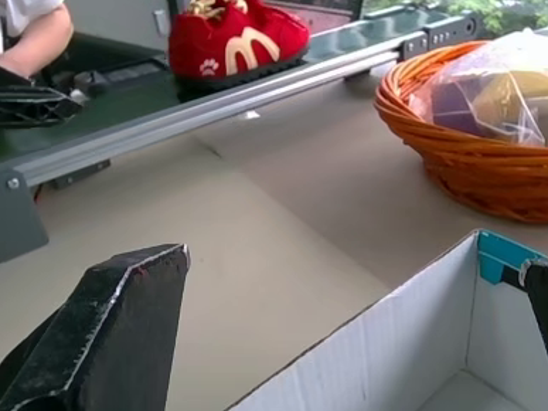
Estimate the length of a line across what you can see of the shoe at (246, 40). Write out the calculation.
Real span ≈ 14.5 cm
Opposite edges: (171, 35), (308, 45)
Span in the image = √((308 − 171)² + (45 − 35)²) = 137 px
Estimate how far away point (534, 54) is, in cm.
40.3
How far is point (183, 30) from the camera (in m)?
0.522
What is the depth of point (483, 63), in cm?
41.2
